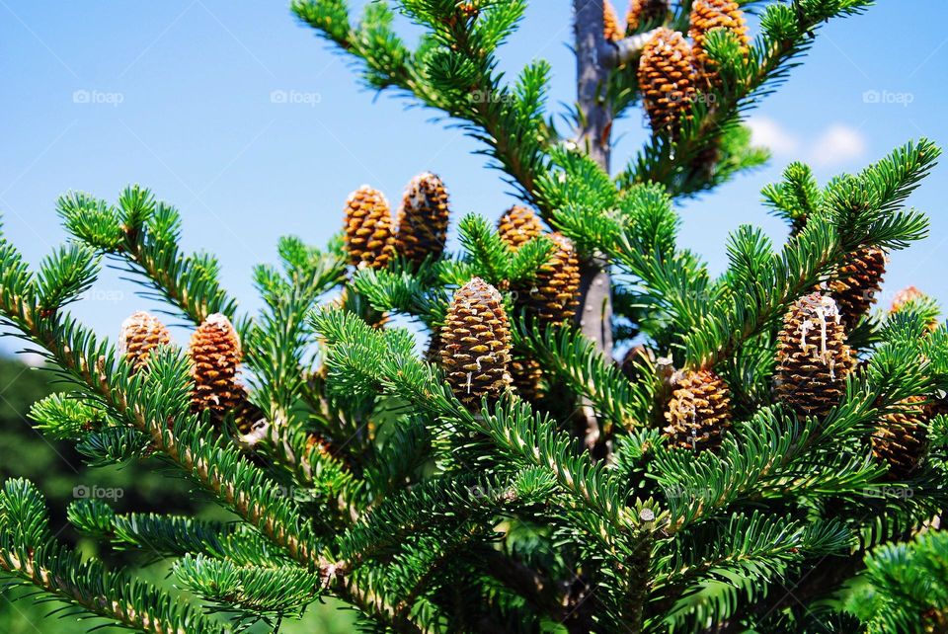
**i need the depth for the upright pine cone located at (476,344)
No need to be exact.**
Approximately 30 in.

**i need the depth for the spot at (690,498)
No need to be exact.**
Approximately 29 in.

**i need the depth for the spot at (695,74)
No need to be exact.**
Approximately 39 in.

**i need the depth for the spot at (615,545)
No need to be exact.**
Approximately 29 in.

